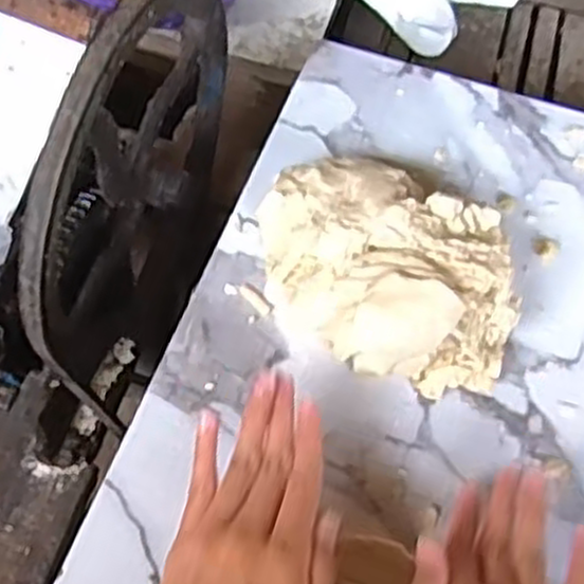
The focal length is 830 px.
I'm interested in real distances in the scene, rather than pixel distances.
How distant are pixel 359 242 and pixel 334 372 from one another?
0.078m

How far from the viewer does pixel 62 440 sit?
2.210ft

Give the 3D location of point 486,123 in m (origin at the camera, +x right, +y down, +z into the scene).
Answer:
(0.137, -0.119, 0.582)

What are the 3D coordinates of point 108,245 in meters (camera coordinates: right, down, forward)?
(-0.118, -0.030, 0.537)

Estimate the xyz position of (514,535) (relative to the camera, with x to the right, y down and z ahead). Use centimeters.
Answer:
(10.9, 11.9, 41.0)

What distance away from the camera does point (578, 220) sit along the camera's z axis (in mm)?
544

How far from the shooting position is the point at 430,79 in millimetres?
603

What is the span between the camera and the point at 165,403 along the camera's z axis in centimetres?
46.5

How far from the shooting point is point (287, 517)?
0.387m

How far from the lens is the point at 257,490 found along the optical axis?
1.296 ft

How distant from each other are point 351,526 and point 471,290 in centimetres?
14.0

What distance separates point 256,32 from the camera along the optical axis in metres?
0.896

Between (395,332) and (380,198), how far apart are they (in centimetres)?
8.4

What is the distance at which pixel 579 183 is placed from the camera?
560 millimetres

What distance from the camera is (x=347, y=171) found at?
0.509m
